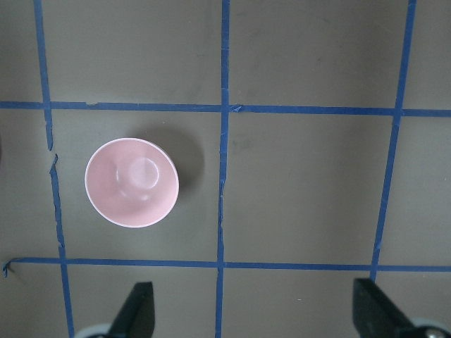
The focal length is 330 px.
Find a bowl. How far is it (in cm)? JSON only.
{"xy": [130, 175], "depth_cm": 46.3}
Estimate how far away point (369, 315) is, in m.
0.128
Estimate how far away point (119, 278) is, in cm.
50.9
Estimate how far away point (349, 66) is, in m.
0.429
